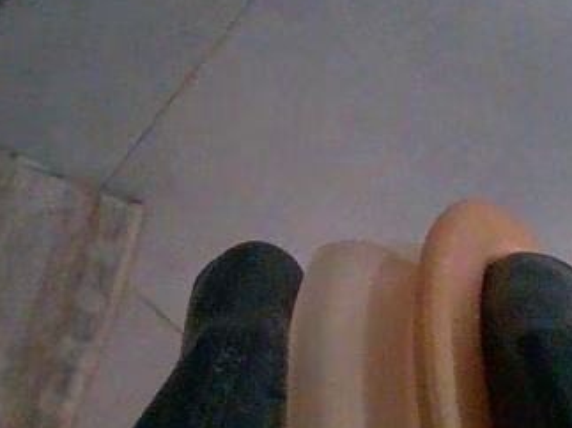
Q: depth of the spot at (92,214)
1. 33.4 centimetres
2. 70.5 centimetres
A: 2
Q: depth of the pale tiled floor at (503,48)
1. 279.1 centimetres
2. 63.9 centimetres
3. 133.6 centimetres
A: 2
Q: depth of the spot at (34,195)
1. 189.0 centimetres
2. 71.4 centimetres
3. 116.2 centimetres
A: 2
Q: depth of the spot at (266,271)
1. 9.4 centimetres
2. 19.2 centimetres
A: 1
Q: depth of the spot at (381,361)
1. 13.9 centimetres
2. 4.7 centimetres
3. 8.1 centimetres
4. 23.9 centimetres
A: 3
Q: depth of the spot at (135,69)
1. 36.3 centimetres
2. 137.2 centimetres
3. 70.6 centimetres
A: 3
